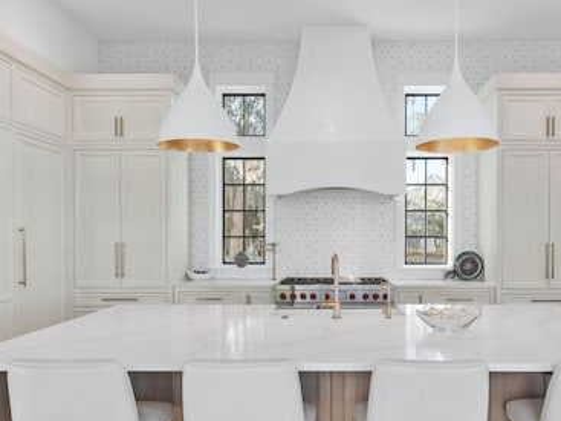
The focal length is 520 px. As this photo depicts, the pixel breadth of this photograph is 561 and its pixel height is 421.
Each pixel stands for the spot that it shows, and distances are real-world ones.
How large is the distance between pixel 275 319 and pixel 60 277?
2659mm

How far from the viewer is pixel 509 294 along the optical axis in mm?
4254

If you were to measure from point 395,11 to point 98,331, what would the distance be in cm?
353

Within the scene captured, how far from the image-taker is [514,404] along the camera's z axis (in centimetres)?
194

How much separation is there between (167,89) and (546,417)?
13.1 ft

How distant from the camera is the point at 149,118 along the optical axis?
4.71m

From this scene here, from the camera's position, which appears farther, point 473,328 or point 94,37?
point 94,37

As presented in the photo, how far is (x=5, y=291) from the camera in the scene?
3.82 metres

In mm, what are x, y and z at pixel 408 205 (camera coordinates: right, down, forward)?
(1291, -42, 5070)

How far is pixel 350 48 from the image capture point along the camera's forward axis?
471 centimetres

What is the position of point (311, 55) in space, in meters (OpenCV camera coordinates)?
(0.29, -1.38, 4.74)

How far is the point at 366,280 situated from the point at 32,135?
9.56 ft

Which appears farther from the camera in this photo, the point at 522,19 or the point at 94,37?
the point at 94,37

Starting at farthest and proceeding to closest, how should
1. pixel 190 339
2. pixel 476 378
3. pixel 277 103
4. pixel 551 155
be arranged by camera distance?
pixel 277 103 > pixel 551 155 > pixel 190 339 > pixel 476 378

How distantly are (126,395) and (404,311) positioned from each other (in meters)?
1.58

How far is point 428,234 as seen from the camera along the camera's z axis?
198 inches

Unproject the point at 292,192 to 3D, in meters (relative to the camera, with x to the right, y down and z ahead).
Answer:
(0.12, -0.15, 4.57)

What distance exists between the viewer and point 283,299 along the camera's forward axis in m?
4.28

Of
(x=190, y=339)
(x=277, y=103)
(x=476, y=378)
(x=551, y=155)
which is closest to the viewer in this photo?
(x=476, y=378)

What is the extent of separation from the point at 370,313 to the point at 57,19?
3732 mm

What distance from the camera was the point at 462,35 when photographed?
4859 mm

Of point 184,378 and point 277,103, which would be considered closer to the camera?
point 184,378

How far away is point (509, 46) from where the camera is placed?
4.95 m
